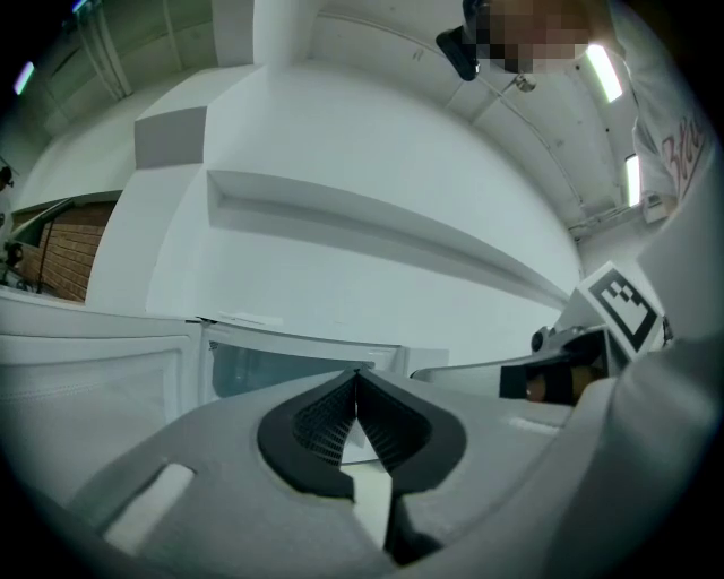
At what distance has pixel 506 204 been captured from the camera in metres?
0.94

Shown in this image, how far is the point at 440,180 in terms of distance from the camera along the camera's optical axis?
0.73 m

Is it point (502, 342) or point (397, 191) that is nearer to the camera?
point (397, 191)

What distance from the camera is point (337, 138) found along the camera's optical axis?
60.0 centimetres

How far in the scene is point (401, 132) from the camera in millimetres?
741

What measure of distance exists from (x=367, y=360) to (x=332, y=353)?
0.207 ft

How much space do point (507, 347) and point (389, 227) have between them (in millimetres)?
1090

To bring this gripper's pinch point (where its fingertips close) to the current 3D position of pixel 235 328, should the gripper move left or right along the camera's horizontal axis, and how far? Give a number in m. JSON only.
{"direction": "left", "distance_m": 0.200}

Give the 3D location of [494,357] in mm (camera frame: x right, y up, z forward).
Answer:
(823, -438, 839)

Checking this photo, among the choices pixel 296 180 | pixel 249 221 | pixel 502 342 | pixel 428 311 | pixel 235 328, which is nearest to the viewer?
pixel 235 328

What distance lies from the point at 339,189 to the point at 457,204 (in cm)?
58.1

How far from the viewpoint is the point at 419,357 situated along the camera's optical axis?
0.908 ft

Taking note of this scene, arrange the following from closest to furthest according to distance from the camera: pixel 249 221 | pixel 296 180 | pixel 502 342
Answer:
pixel 296 180 → pixel 249 221 → pixel 502 342

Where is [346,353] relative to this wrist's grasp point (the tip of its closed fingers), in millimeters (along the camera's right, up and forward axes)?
(-30, -59, 164)

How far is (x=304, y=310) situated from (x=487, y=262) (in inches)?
43.32

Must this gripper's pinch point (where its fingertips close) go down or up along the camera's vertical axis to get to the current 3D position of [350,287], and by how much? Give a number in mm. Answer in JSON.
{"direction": "up", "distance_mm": 48}

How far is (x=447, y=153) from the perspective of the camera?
833mm

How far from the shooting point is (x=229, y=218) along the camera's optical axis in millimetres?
568

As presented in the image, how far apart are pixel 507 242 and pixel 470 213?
0.34 m

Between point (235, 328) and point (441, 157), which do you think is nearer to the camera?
point (235, 328)

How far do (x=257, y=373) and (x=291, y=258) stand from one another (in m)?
0.41

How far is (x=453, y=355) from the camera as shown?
0.75 m

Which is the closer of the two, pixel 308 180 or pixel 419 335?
pixel 308 180

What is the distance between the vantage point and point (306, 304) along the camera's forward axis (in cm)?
60.0

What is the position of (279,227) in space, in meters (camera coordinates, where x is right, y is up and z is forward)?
(-0.318, 0.234, 0.624)

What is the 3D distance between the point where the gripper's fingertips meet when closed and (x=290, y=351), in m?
0.19

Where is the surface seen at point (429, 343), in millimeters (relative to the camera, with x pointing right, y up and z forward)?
(312, -257, 717)
